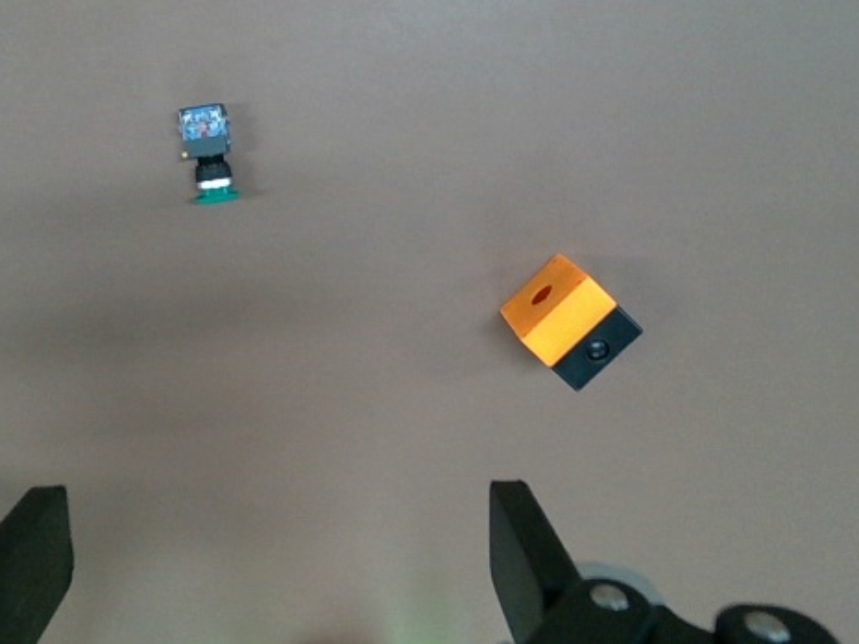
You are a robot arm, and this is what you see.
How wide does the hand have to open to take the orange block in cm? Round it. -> Looks like 7 cm.
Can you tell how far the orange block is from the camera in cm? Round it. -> 55 cm from the camera.
